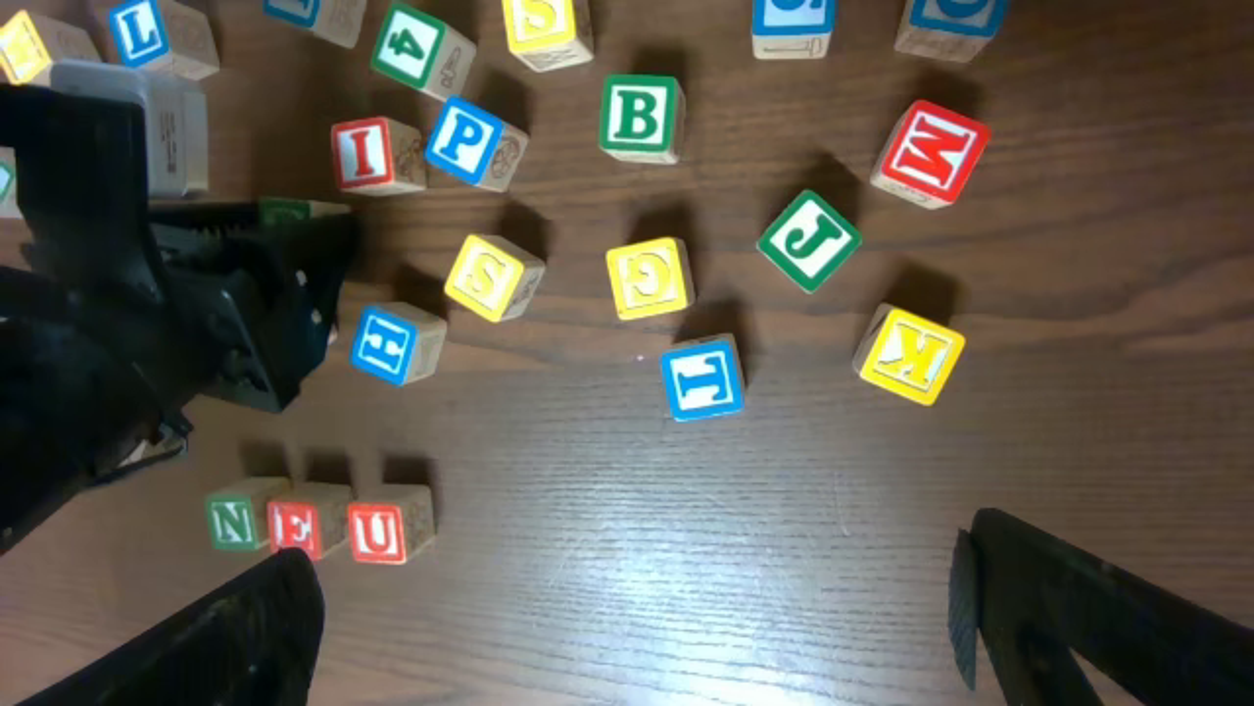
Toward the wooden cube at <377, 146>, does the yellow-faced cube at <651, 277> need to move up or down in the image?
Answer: Up
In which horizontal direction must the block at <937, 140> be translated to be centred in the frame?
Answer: Left
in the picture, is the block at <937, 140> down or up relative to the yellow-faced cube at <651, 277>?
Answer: Up
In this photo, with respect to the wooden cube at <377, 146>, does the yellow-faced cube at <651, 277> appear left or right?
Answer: Right
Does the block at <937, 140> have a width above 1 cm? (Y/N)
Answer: Y
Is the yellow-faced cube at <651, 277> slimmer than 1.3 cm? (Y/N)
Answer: N
